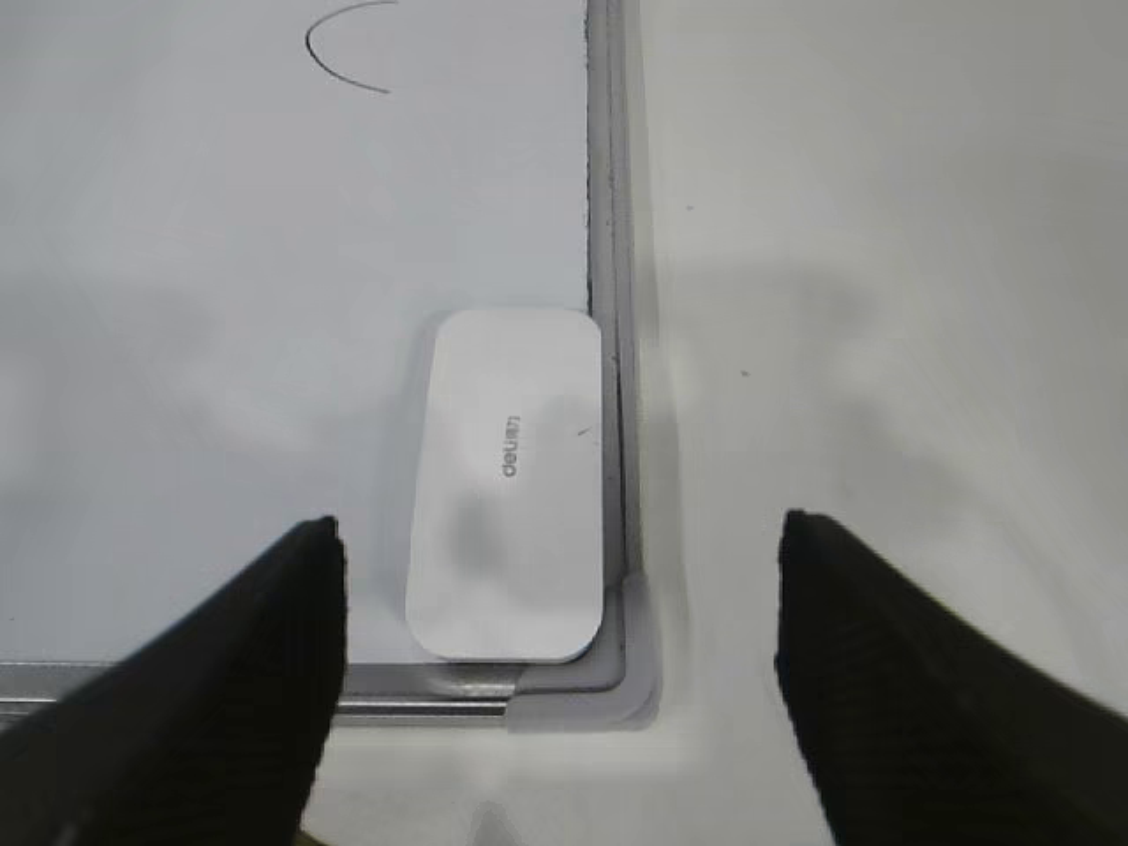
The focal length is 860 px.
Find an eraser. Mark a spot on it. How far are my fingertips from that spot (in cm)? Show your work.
Where the fingertips would meet: at (559, 571), depth: about 12.1 cm
Eraser: at (512, 512), depth: about 27.3 cm
Forward = object depth - fingertip depth = 27.3 - 12.1 = 15.2 cm
Right of the fingertips: about -1.7 cm
Down from the fingertips: about 1.3 cm
Distance = sqrt(forward^2 + right^2 + down^2) = sqrt(15.2^2 + (-1.7)^2 + 1.3^2) = 15.3 cm
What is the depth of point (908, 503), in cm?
31.6
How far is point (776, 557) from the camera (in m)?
0.305
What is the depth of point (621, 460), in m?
0.317
